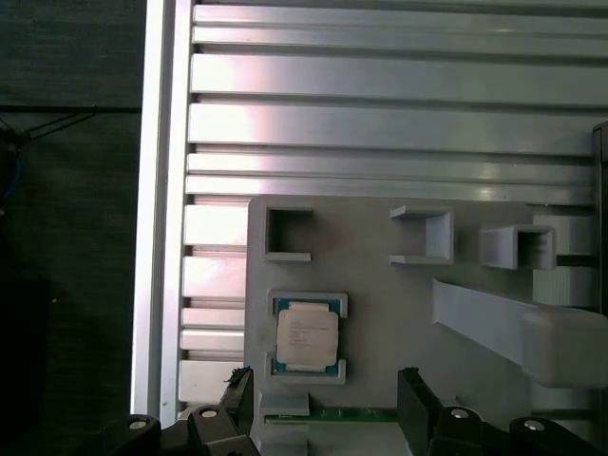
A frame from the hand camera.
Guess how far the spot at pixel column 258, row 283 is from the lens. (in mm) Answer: 283
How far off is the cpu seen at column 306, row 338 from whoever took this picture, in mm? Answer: 266
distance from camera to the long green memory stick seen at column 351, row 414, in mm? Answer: 267
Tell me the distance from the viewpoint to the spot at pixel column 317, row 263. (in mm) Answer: 284
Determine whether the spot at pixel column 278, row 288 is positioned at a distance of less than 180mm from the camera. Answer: no
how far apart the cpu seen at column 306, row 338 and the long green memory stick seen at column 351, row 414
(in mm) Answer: 63
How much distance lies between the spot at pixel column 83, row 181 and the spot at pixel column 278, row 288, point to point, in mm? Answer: 1097
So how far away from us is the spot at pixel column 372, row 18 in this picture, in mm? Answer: 297
